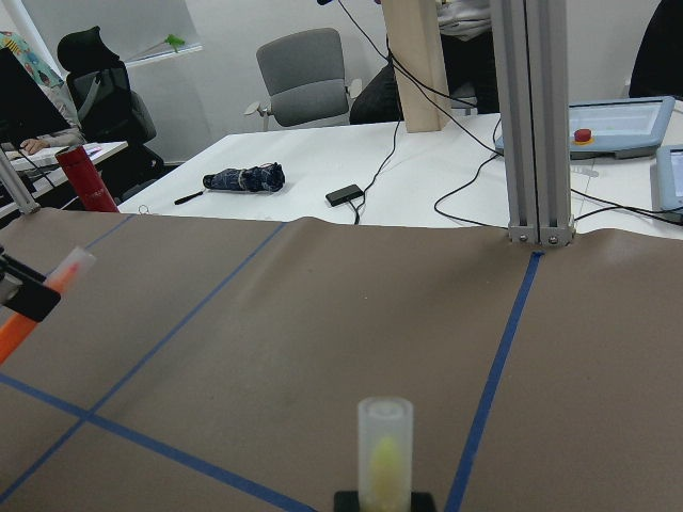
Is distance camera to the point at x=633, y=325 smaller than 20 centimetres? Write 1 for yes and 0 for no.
0
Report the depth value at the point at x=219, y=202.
Roughly 123.6 centimetres from the viewpoint.
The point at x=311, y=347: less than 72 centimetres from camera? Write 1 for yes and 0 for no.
1
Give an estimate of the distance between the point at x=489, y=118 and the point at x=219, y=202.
I'd say 70.3 centimetres.
